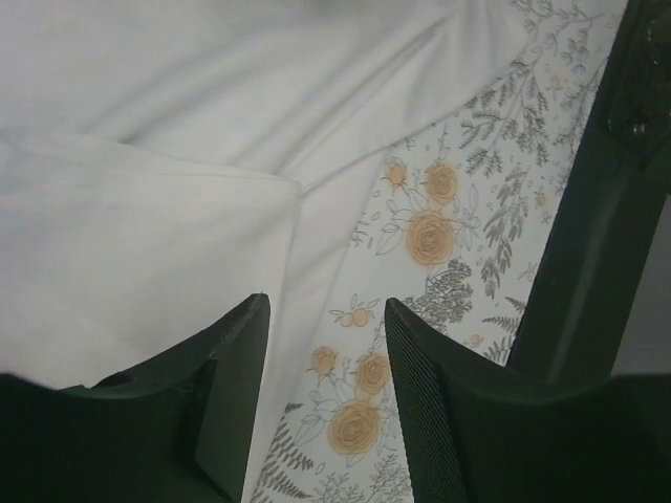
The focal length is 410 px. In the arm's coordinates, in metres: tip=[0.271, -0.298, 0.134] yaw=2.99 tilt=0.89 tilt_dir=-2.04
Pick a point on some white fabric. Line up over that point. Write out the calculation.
White fabric: at (289, 89)
Going straight down, the gripper lands at: (258, 275)
Error right in the picture ≈ 0.020 m
Error up in the picture ≈ 0.117 m
Picture right, in the arm's axes = (cos(yaw), sin(yaw)) = (cos(2.99), sin(2.99)) = (-0.989, 0.151)
Picture up, in the arm's axes = (-sin(yaw), cos(yaw)) = (-0.151, -0.989)
Move = error right × picture right + error up × picture up = 0.020 × (-0.989, 0.151) + 0.117 × (-0.151, -0.989) = (-0.037, -0.113) m
New position = tip + move = (0.271, -0.298) + (-0.037, -0.113) = (0.234, -0.411) m
Distance to move = √((-0.037)² + (-0.113)²) = 0.119 m
Lined up already (within 0.02 m)? 0.119 ≥ 0.02, so no
